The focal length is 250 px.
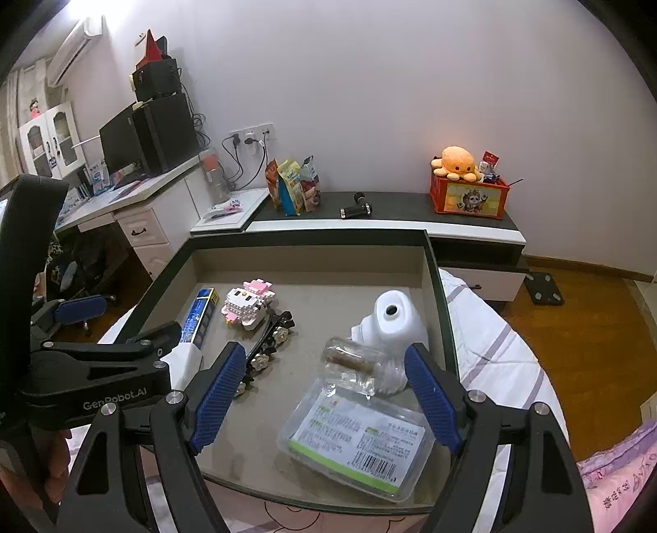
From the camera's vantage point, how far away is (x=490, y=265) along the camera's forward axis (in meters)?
0.864

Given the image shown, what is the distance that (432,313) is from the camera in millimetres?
193

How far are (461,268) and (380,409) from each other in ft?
3.061

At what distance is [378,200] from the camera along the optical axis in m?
1.087

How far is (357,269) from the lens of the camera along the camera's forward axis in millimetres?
269

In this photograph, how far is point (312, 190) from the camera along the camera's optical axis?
1023 millimetres

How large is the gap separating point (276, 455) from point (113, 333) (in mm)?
284

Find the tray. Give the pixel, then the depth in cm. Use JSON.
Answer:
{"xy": [435, 295], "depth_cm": 18.7}

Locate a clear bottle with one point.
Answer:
(361, 367)

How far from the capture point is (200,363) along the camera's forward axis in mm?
210

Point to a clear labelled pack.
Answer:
[361,441]

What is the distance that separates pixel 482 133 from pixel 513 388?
3.829 ft

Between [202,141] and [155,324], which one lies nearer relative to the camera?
[155,324]

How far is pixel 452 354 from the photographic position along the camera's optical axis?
5.42 inches

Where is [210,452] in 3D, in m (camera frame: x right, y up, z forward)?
(-0.088, -0.133, 0.150)

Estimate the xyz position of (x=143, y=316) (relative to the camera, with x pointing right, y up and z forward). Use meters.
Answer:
(-0.185, -0.036, 0.211)

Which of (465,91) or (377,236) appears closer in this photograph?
(377,236)

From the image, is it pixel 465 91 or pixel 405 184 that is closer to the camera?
pixel 465 91

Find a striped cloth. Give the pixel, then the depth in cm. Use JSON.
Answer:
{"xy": [493, 353], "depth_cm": 18.2}

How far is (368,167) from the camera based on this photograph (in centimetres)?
109.4

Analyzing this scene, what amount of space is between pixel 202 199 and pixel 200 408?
4.221 ft
